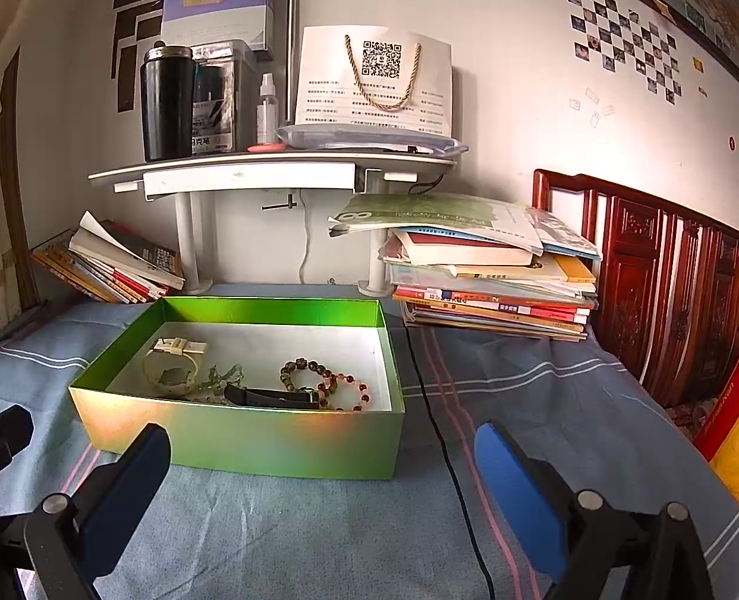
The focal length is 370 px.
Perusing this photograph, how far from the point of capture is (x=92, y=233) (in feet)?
1.545

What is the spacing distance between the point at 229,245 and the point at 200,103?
29.7 cm

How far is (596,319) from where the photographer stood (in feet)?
2.438

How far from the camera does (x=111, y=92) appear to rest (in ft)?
1.669

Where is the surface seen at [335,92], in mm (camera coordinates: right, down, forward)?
(-41, -304, 475)

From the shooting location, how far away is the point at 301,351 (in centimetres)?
42.9

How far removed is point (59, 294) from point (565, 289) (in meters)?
0.874

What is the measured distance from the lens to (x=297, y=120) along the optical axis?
49.6 centimetres

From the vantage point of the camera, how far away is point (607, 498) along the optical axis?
234 millimetres

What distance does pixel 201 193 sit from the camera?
61.8 centimetres

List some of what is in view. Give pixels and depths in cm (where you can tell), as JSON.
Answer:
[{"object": "greenish chain", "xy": [223, 377]}, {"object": "brown bead bracelet", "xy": [307, 371]}, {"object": "black band", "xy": [271, 396]}, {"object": "red bead bracelet", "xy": [348, 392]}, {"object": "cream watch", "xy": [173, 365], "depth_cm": 32.6}, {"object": "black cable", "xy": [457, 487]}]

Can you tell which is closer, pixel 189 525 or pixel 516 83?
pixel 189 525

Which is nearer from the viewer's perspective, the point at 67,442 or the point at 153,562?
the point at 153,562

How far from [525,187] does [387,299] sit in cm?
36.9

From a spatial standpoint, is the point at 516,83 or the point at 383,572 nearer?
the point at 383,572

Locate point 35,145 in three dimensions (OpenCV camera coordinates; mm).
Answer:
(-605, -309, 420)

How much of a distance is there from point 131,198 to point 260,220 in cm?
27.9

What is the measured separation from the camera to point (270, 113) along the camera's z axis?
0.469 m
